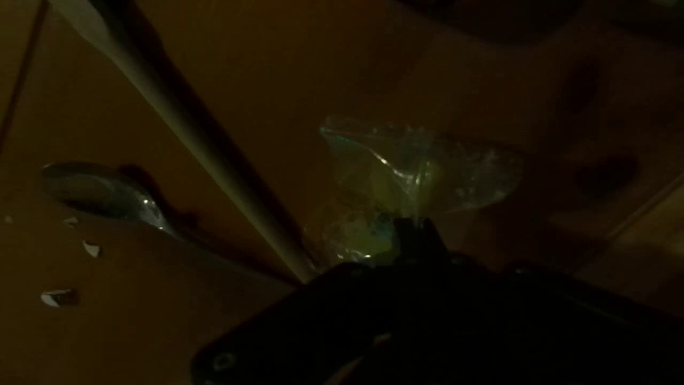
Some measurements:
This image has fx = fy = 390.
Q: What's the z-distance of the metal spoon near column 96, row 192 from the camera? Give it in metres. A rough figure will do. Just the number.
A: 0.21
Q: Straight-line distance, the metal spoon near column 96, row 192 to point column 500, row 75? Give it in metres. A rough figure will do. Just the number.
A: 0.21
Q: I need to know which is nearer the camera, the packet near column 459, row 176 or point column 176, row 207.
A: packet near column 459, row 176
Q: How much distance lies between the packet near column 459, row 176 and point column 630, row 183, point to point? Give it in metres. A rough figure will do. Just the number.
A: 0.10
Q: Estimate the camera's range to point column 416, row 56. Give it in metres. A rough figure will do. Just the number.
A: 0.19
Q: What depth does the camera see point column 630, row 183 at? Give it in metres. A rough figure will do. Just the number.
A: 0.21
